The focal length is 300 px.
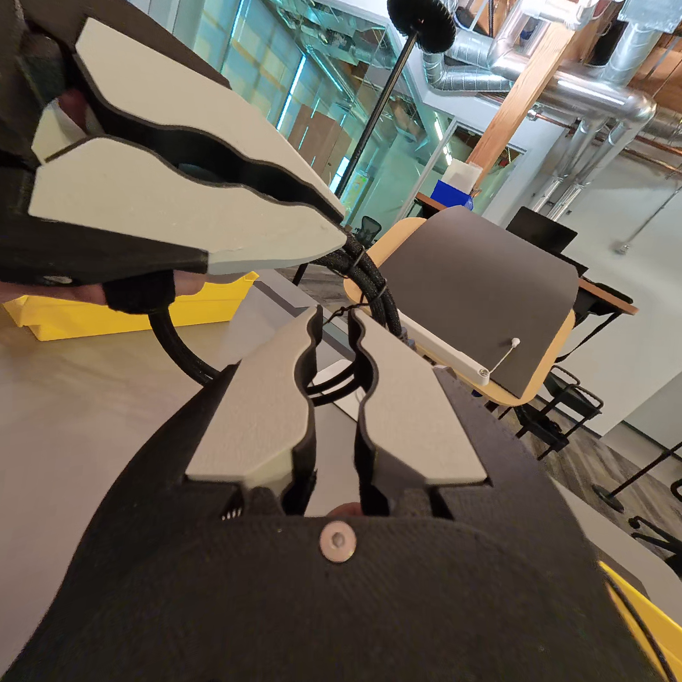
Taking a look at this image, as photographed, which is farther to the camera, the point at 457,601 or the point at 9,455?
the point at 9,455

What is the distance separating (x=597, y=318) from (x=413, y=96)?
3.528 meters

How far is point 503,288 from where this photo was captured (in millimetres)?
510

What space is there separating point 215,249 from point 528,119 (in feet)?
15.064

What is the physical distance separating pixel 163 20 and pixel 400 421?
18.598 feet

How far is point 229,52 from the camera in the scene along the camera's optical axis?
4321mm

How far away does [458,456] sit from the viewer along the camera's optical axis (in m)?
0.069

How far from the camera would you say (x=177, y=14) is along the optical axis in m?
3.623

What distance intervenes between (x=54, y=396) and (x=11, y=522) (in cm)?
11.7

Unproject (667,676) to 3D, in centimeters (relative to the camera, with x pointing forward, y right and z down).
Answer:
(27.2, 29.3, 30.2)

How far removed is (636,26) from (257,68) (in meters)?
4.948

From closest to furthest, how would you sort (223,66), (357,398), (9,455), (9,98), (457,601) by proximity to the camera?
(457,601) < (9,98) < (9,455) < (357,398) < (223,66)

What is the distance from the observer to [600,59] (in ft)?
8.736

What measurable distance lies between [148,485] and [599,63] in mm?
4324

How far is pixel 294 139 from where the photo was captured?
375.9cm

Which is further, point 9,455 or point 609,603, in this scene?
point 9,455

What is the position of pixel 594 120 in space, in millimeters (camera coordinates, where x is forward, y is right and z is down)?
(2497, 2121, -1838)

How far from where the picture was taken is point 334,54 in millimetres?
4466

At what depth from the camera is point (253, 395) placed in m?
0.083

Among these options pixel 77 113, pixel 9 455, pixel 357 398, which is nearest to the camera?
pixel 77 113

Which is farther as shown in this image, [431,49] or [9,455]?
[431,49]

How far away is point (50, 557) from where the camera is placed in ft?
0.630

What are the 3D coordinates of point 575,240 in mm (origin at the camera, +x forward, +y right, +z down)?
(3771, 2961, -1256)
